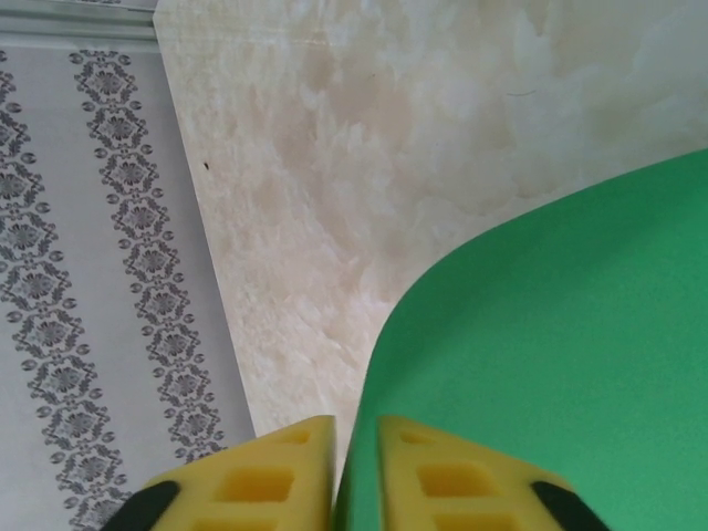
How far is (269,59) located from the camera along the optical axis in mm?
338

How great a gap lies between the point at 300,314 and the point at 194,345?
27.6 centimetres

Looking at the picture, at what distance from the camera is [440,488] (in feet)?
0.235

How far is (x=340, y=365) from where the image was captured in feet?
1.188

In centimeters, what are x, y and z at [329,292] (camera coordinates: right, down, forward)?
(-2.0, 1.8, 34.7)

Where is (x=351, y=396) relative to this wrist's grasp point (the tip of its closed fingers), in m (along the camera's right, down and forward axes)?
(-0.003, 0.069, 0.265)

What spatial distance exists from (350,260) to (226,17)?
0.253 m

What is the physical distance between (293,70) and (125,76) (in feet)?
1.200

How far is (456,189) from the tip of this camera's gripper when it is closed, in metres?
0.156

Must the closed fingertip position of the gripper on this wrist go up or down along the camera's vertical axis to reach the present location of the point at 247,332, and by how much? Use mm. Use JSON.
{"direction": "down", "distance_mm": 41}

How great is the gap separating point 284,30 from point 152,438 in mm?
527

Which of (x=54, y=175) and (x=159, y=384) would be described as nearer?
(x=54, y=175)

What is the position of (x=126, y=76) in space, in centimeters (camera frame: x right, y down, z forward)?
(-29.5, -25.0, 55.7)

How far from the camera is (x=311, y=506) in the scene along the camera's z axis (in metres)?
0.060

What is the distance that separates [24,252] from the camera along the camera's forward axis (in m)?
0.501

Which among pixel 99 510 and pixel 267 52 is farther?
pixel 99 510

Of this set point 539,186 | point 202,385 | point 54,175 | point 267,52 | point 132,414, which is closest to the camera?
point 539,186

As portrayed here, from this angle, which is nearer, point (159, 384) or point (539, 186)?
point (539, 186)

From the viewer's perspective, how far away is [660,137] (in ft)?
0.473

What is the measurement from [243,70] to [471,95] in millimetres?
253

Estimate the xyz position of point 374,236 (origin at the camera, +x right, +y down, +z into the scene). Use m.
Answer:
(0.013, -0.022, 0.283)

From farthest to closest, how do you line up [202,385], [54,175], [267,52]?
[202,385], [54,175], [267,52]

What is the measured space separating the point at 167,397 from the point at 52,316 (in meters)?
0.174

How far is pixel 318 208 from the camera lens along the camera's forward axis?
33.1 centimetres

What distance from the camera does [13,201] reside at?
0.496 m

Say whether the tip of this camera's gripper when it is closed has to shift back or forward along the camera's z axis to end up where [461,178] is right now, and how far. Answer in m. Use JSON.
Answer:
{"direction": "forward", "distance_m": 0.121}

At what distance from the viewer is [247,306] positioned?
51.0cm
